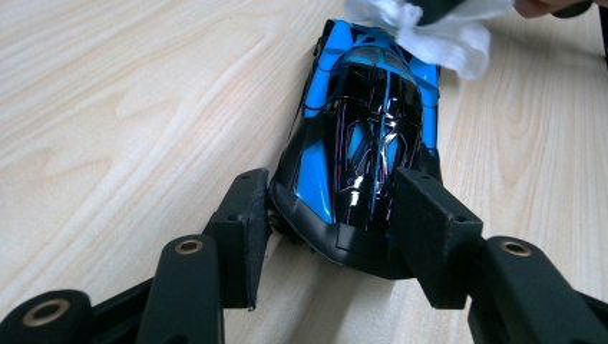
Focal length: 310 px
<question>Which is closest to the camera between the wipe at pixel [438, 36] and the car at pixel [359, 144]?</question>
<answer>car</answer>
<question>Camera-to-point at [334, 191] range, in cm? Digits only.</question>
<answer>9.5</answer>
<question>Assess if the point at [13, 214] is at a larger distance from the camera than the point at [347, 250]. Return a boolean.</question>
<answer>True</answer>
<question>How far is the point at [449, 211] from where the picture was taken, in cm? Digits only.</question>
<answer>6.9</answer>
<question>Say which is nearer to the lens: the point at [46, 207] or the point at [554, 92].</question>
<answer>point at [46, 207]</answer>
